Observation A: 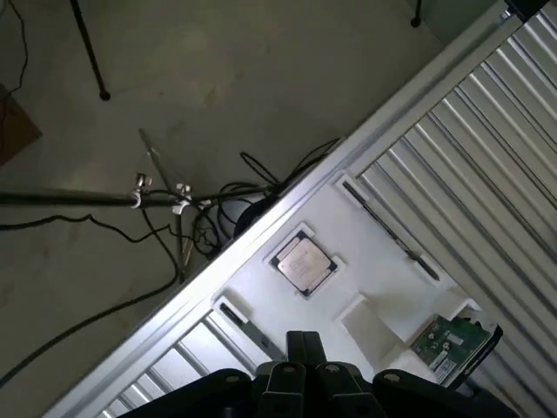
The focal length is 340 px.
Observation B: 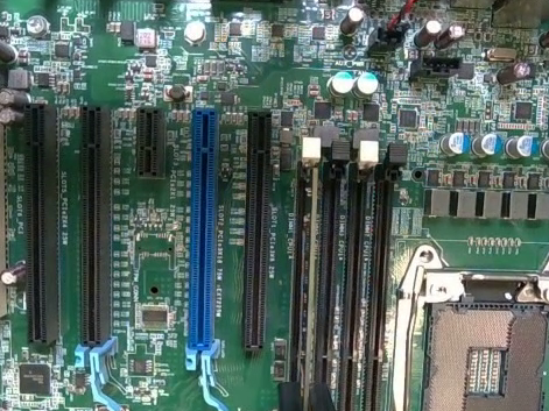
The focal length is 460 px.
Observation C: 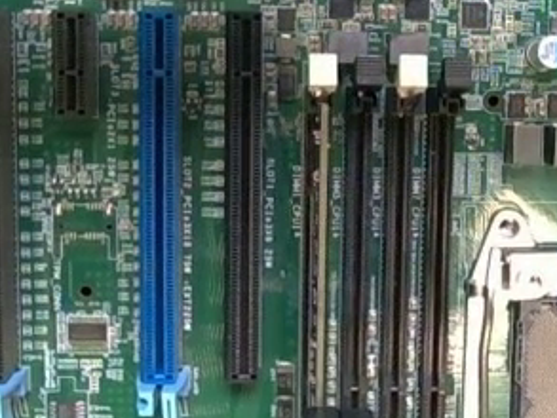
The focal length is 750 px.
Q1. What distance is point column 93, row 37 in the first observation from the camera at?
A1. ~118.5 cm

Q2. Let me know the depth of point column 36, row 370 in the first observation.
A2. ~118.1 cm

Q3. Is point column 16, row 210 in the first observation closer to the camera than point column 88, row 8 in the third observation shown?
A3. no

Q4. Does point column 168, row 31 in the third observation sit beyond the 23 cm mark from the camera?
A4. no

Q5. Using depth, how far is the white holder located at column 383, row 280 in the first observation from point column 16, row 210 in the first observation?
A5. ~132.7 cm

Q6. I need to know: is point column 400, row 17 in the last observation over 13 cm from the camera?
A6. yes

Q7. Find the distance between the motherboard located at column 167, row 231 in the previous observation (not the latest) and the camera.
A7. ~18.2 cm

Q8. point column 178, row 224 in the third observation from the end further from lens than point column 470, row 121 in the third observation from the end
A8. yes

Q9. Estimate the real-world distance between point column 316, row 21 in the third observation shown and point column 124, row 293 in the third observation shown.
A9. ~8.5 cm

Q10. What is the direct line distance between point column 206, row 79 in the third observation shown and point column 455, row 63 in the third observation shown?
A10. ~6.1 cm

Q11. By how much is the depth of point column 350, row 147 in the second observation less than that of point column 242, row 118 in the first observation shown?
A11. 103.3 cm

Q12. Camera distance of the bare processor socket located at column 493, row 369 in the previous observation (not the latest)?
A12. ~18.8 cm

